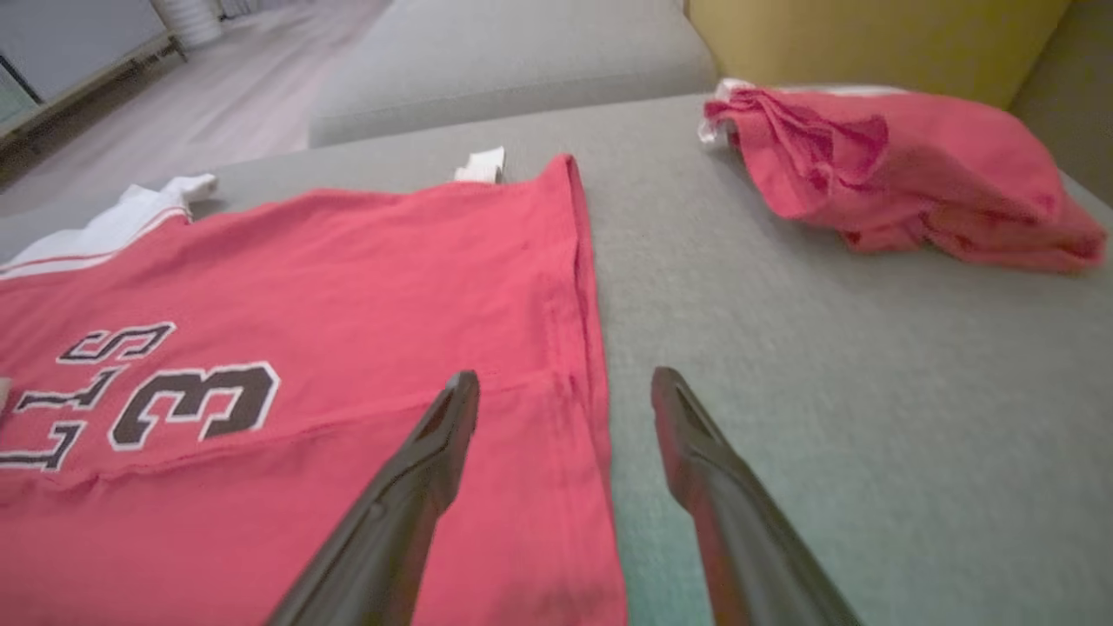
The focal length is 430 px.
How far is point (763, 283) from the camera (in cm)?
20.0
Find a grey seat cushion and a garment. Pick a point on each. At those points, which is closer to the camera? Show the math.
Grey seat cushion: at (457, 62), depth ≈ 53.4 cm
Garment: at (229, 362), depth ≈ 20.0 cm
Depths: 20.0 < 53.4
Closer to the camera: garment
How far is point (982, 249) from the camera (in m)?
0.194
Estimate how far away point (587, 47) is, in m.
0.522
